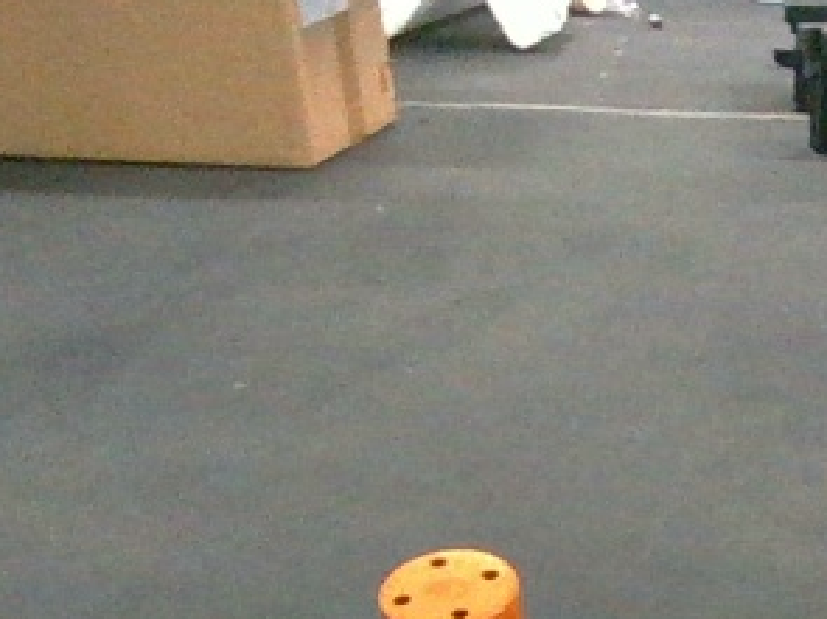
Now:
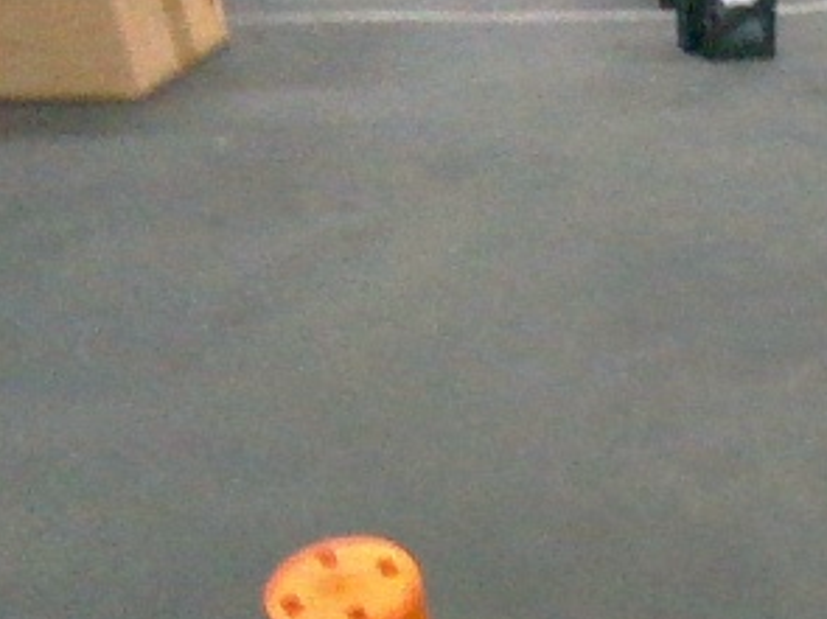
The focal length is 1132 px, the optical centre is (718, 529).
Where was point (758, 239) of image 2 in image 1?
out of view
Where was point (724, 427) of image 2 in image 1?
[819, 492]
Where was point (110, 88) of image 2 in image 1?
[288, 157]
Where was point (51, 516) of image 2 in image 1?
[197, 522]
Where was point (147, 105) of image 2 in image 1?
[318, 173]
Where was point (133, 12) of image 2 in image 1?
[315, 91]
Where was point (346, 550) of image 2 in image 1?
[456, 558]
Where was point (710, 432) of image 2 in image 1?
[805, 496]
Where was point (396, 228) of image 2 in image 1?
[530, 293]
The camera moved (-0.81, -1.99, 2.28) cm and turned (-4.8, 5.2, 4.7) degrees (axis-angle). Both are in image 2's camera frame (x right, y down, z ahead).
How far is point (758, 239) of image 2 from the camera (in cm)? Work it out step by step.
Same point in image 1: out of view, so can't triangulate
Estimated depth ≈ 78.6 cm
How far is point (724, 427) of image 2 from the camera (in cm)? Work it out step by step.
Same point in image 1: (819, 492)
Lens distortion: small
Without the rotation = (819, 492) rotated by (4.8, -5.2, -4.7) degrees = (709, 393)
Disparity in y = 393 - 427 = -34 px
Pixels from centre = 393 - 529 = -136 px
Depth = (focal length * move down - pixels from centre * move ahead) / disparity = (1132 * (-1.99) - (-136) * 2.28) / (-34) = (-2252.68 - (-310.08)) / (-34) = -1942.6 / (-34) = 57.1 cm
